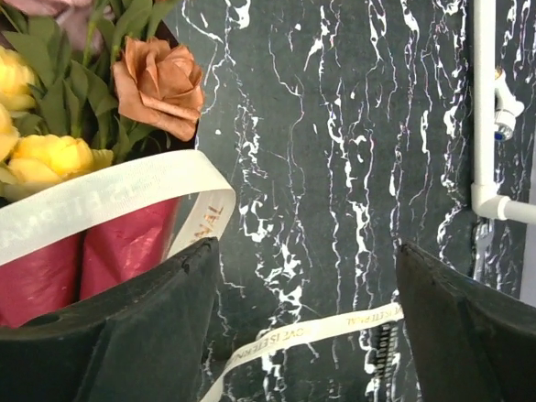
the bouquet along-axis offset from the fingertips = 11.4 cm
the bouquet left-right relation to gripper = left
